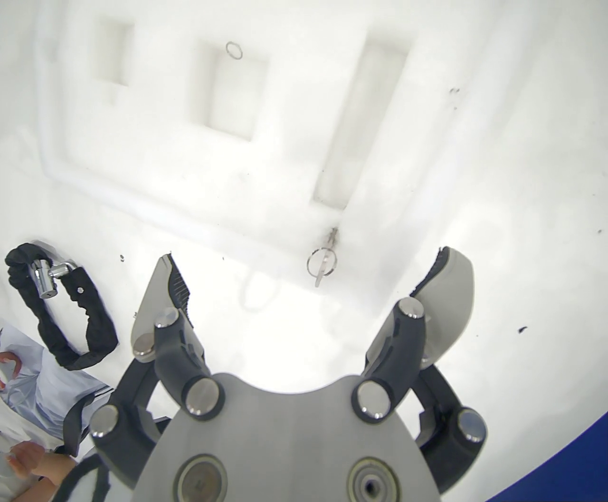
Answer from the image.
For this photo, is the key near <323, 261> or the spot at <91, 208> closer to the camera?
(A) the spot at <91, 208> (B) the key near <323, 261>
B
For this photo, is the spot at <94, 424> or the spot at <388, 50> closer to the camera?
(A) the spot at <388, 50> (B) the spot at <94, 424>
B
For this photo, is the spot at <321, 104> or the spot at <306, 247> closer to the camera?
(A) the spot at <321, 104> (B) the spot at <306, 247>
A
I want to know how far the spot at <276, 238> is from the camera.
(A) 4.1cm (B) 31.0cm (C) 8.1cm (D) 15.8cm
D
